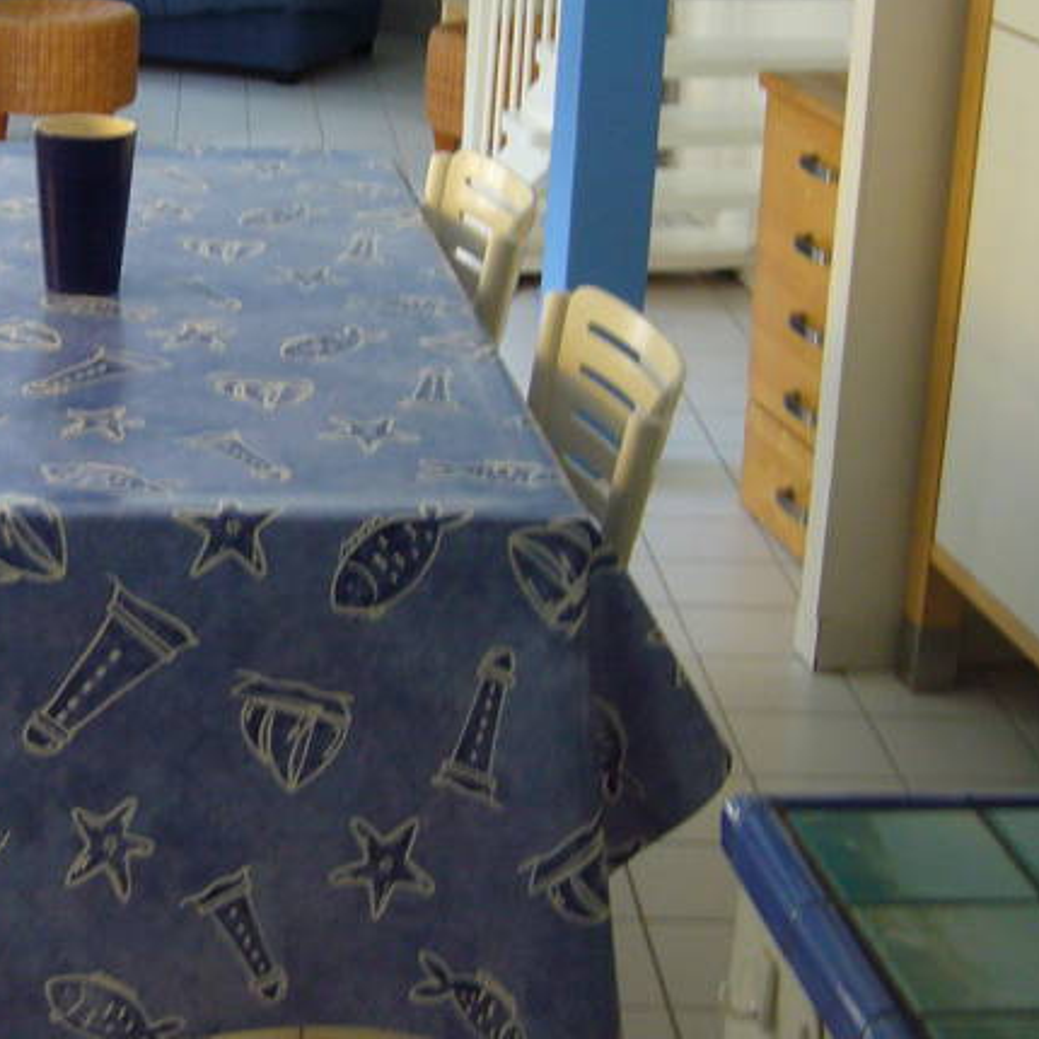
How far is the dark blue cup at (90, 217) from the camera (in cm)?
278.7
